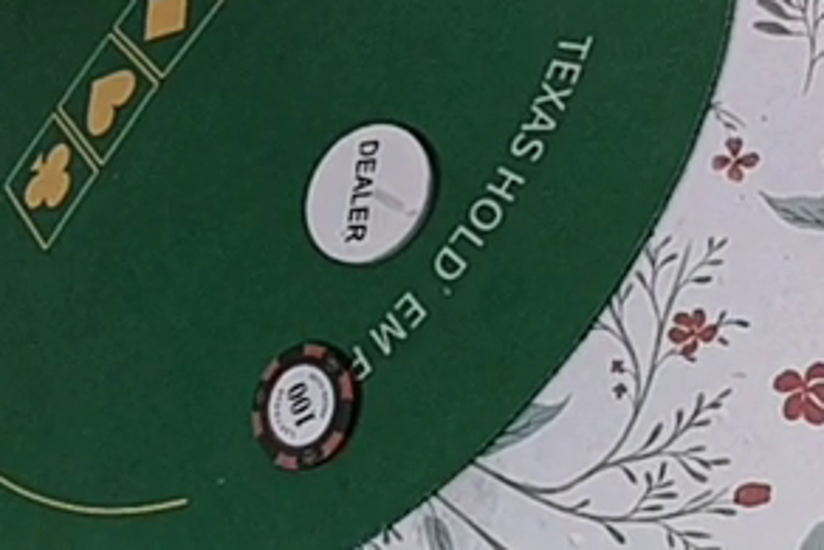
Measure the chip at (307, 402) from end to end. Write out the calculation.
True span ≈ 4.1 cm
Endpoints: (285, 469), (326, 346)
Span in the image = √((326 - 285)² + (469 - 346)²) = 130 px
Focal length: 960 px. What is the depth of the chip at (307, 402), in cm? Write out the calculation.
Distance from the camera = focal length · true span / span in the image = 960 · 4.1 / 130 = 30.3 cm
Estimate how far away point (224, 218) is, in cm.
34.1
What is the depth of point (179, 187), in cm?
35.7
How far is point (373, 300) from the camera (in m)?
0.301
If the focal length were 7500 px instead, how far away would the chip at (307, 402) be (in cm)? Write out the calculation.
Distance from the camera = focal length · true span / span in the image = 7500 · 4.1 / 130 = 236.5 cm
